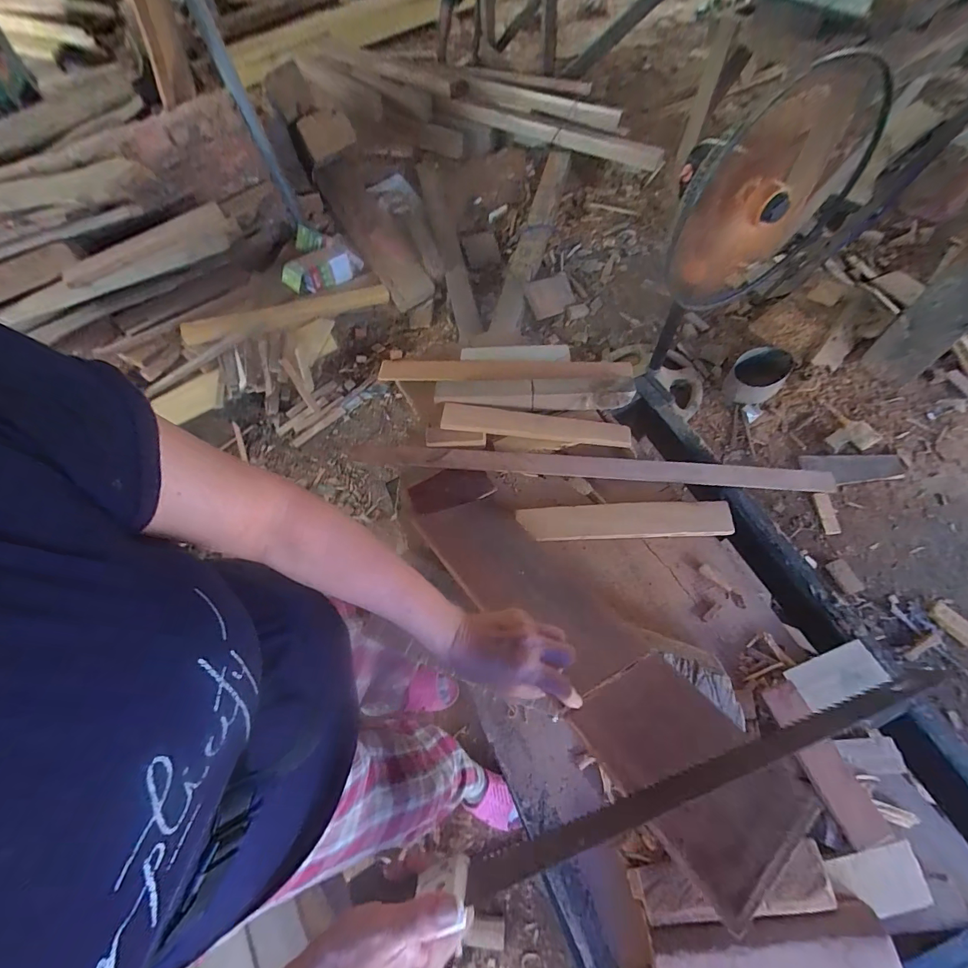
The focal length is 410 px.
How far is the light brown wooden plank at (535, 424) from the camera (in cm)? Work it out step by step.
Endpoints: (441, 416), (632, 439)
Real span ≈ 32.7 cm
Span in pixels = √((632 − 441)² + (439 − 416)²) = 192 px
Distance = focal length × real span ÷ span in pixels = 410 × 32.7 ÷ 192 = 69.8 cm
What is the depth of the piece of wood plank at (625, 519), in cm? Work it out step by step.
Endpoints: (520, 524), (731, 517)
Real span ≈ 31.9 cm
Span in pixels = √((731 − 520)² + (524 − 517)²) = 211 px
Distance = focal length × real span ÷ span in pixels = 410 × 31.9 ÷ 211 = 62.0 cm
